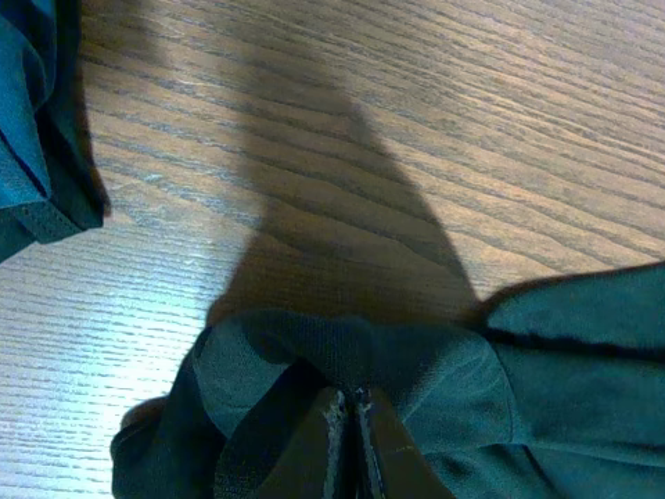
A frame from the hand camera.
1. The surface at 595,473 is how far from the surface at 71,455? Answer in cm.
I get 28.8 cm.
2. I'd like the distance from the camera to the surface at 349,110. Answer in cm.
It's 22.2 cm away.
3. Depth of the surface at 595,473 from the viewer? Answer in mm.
261 mm.
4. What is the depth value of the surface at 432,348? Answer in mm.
It's about 214 mm away.
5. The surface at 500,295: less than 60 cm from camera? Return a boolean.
true
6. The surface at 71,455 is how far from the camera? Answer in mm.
218 mm from the camera.
